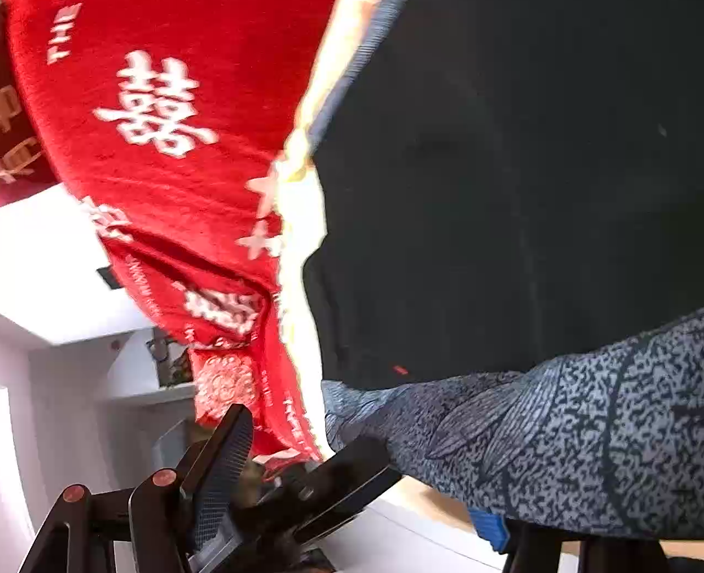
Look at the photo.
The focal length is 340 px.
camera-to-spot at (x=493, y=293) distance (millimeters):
133
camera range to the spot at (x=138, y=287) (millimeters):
1049
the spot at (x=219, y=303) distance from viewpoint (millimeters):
1117
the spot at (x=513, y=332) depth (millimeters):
124
